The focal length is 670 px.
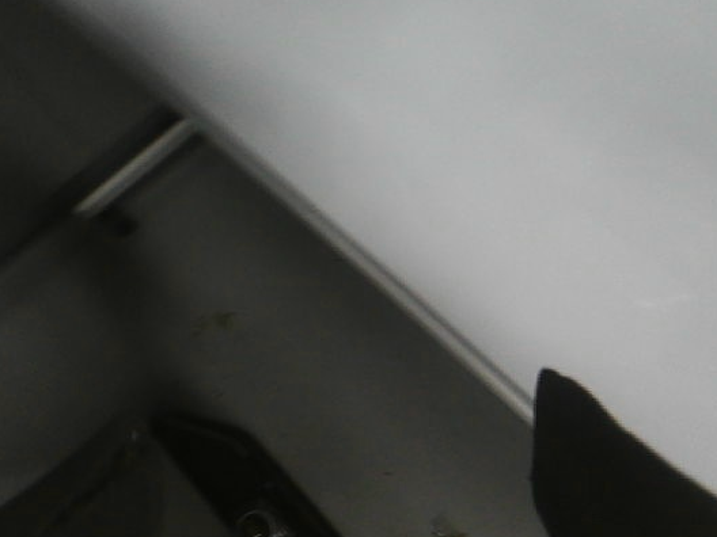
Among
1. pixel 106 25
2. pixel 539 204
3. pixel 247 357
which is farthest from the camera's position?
pixel 247 357

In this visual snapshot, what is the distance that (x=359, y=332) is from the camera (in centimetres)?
115.1

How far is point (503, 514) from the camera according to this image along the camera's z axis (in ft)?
3.344

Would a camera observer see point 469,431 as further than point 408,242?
Yes

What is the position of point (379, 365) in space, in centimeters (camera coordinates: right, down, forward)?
(3.5, 16.3, 112.2)

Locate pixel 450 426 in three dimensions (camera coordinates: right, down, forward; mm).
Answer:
(146, 252, 1072)

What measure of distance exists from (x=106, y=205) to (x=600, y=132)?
1108 mm

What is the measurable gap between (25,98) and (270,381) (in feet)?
1.936

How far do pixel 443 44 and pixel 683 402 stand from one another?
0.766ft

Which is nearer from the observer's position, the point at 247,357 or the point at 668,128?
the point at 668,128

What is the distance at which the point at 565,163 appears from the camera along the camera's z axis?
356 mm

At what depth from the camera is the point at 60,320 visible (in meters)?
1.230

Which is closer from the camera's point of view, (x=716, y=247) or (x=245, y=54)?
(x=716, y=247)

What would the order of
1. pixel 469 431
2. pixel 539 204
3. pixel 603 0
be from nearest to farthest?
1. pixel 603 0
2. pixel 539 204
3. pixel 469 431

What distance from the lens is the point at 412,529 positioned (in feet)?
3.342

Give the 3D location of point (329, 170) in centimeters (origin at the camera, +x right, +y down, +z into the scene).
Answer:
(-2.1, -7.1, 48.2)

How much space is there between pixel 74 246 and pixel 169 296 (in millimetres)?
228

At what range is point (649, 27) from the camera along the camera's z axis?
0.303 m

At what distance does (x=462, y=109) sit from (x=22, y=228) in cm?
107.3

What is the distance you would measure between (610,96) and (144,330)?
1039mm

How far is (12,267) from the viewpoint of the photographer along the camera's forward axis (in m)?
1.262

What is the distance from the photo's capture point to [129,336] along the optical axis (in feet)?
3.964

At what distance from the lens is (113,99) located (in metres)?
1.135
